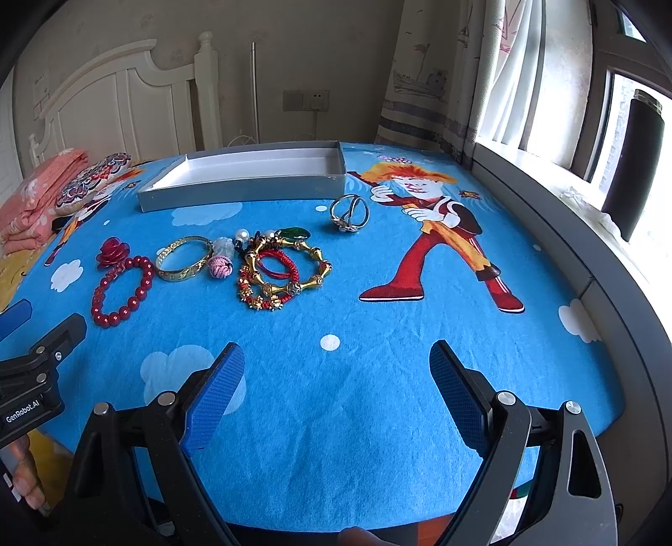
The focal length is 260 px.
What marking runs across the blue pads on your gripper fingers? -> Fine parallel ridges
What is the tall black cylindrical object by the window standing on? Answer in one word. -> Windowsill
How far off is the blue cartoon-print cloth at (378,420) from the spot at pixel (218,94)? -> 114 centimetres.
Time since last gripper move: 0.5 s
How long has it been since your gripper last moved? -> It has been 0.5 seconds since my gripper last moved.
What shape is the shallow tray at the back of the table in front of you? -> Rectangular
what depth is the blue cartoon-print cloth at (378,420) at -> 13 centimetres.
